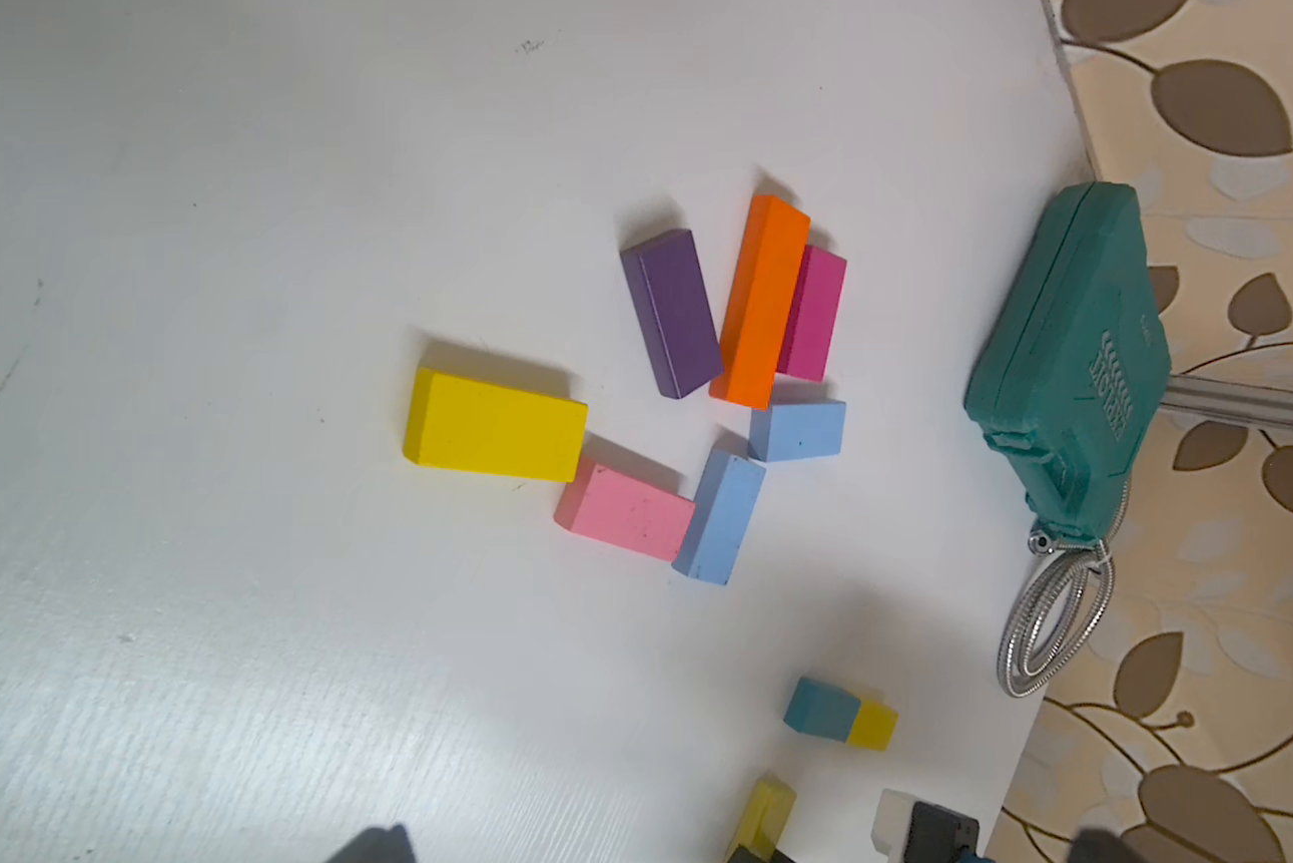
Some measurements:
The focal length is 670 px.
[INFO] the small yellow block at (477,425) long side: 0.060m.
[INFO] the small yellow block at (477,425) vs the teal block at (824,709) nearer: The small yellow block.
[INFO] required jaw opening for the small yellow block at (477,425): 0.029m.
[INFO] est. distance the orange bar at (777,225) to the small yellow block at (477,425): 0.159m.
